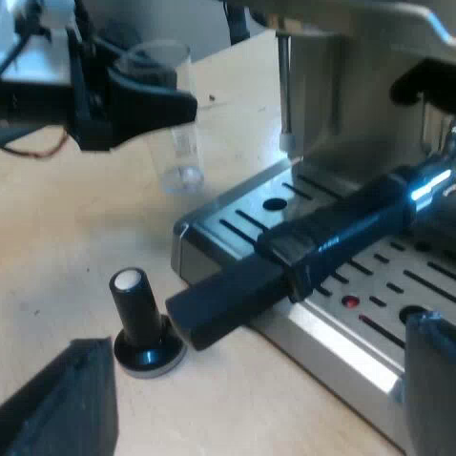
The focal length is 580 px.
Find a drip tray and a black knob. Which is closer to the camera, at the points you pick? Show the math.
Drip tray: pixel (344, 334), depth ≈ 33.8 cm
Black knob: pixel (148, 348), depth ≈ 39.9 cm
Depths: 33.8 < 39.9
Closer: drip tray
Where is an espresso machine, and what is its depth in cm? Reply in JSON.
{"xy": [421, 93], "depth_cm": 27.5}
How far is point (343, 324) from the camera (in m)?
0.343
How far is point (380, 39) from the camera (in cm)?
22.0
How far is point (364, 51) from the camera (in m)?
0.374
